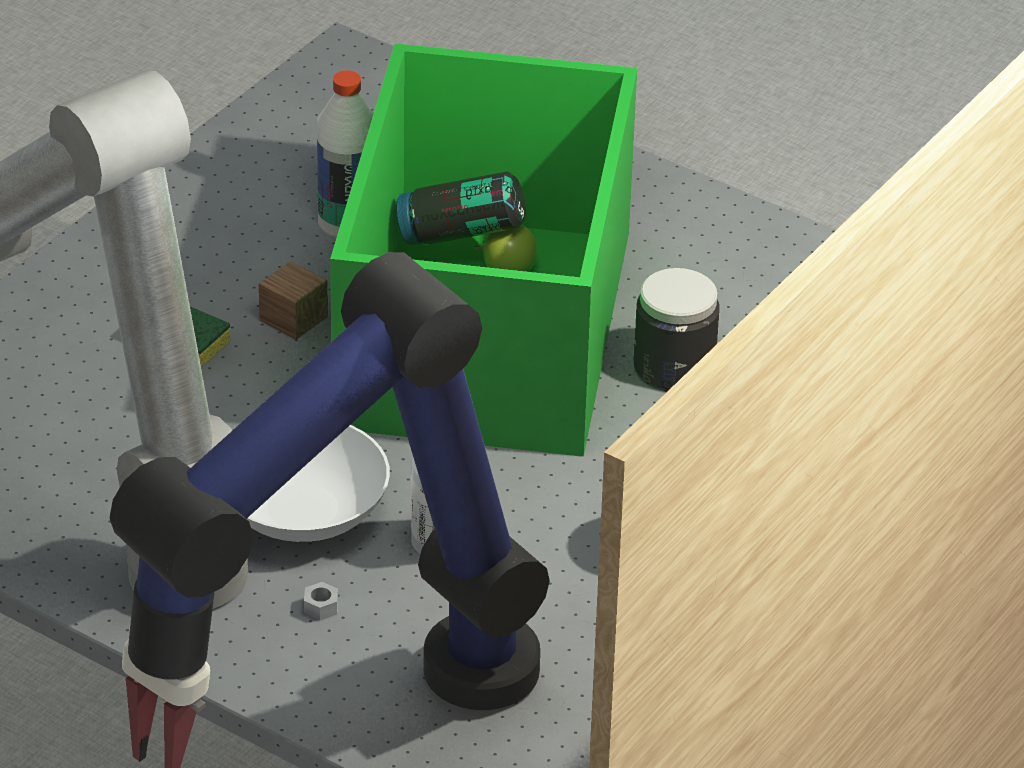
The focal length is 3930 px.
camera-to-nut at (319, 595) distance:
3.8 meters
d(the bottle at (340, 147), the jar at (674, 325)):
0.4 meters
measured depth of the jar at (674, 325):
4.0 meters
